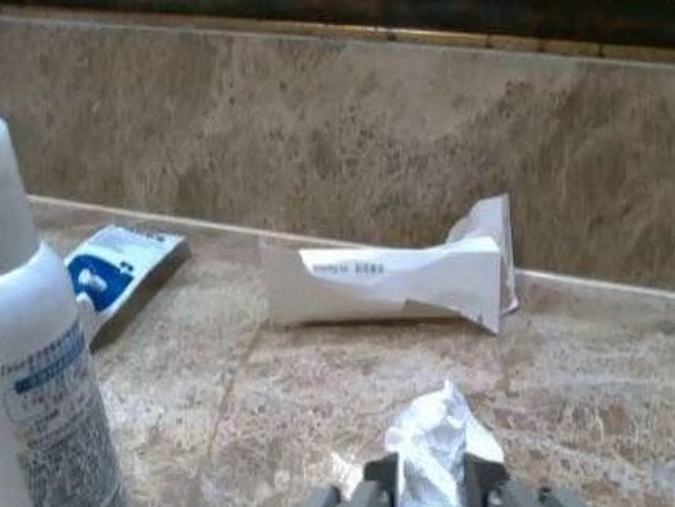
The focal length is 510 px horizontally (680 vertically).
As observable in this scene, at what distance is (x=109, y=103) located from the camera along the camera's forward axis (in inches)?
18.98

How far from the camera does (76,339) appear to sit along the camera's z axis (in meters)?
0.173

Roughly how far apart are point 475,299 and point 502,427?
79 millimetres

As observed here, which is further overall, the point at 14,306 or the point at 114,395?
the point at 114,395

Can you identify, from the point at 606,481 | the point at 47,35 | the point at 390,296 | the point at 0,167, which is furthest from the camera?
the point at 47,35

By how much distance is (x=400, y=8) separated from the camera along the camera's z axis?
1.218ft

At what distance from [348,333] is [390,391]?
5.6 centimetres

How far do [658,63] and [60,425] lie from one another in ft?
1.189

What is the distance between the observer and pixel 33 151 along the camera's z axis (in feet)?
1.732

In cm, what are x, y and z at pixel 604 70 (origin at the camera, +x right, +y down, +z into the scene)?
(18.1, -9.4, 33.4)

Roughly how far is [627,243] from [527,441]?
6.81 inches

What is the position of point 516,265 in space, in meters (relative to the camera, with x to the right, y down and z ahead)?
(0.142, 0.007, 0.392)

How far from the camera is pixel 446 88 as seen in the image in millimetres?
376

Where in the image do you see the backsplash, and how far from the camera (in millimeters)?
(372, 128), 404 millimeters

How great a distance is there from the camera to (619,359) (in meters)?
0.302

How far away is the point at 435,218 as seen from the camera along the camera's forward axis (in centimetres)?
40.6

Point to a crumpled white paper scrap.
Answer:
(438, 446)

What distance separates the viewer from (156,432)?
0.282m

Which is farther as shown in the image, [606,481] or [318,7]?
[318,7]
